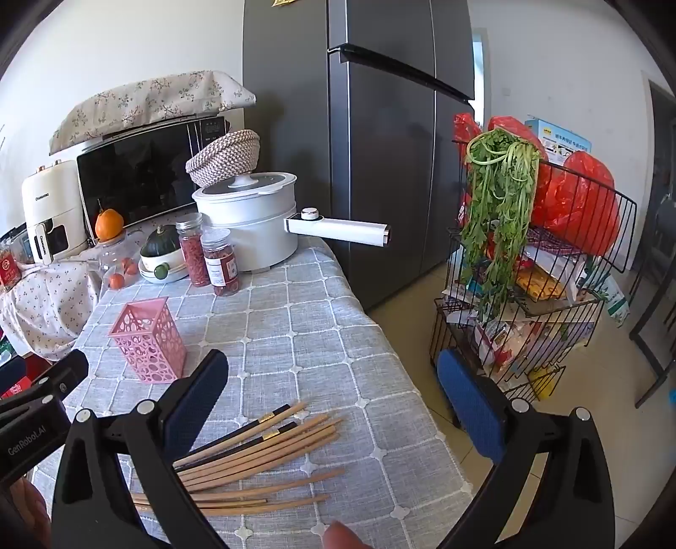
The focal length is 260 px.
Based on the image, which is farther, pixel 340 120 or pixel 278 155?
pixel 278 155

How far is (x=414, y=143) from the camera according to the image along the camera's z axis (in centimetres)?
70.2

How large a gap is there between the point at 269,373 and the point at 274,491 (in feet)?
0.538

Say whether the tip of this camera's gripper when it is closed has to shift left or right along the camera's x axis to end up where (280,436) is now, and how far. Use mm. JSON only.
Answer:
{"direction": "left", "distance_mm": 59}

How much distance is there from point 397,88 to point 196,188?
63.8 cm

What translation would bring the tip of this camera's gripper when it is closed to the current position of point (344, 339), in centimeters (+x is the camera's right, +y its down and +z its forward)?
(1.6, 5.3, 24.9)

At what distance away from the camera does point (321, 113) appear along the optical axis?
572 millimetres

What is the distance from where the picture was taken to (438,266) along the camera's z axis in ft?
3.906

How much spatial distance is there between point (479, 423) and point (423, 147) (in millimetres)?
865

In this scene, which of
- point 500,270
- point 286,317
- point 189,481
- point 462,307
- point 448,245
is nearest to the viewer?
point 189,481

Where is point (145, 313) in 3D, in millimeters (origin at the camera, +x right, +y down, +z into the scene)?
(-272, 50, 303)

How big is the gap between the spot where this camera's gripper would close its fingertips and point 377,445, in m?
0.178

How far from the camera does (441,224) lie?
101.9 centimetres

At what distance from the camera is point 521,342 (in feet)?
1.088

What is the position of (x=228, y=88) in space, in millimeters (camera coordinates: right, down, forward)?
(-288, -525, 528)

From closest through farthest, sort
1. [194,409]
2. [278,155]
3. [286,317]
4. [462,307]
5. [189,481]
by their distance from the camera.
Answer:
1. [194,409]
2. [189,481]
3. [286,317]
4. [462,307]
5. [278,155]

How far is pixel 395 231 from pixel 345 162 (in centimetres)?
30.4

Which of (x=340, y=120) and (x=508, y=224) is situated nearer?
(x=508, y=224)

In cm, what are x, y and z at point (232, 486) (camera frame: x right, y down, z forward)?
(-10.2, 21.0, 18.6)

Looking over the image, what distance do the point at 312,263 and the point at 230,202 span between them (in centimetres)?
22.1

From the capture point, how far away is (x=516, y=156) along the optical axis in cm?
22.3

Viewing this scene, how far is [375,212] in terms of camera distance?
2.303ft

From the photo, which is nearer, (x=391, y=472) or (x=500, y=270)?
(x=391, y=472)

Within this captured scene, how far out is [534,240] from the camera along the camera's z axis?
0.954ft

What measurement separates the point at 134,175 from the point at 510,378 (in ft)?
3.203

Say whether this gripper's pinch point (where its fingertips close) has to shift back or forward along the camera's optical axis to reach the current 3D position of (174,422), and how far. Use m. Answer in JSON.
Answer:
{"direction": "back", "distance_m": 0.070}

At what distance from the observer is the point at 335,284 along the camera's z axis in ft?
1.635
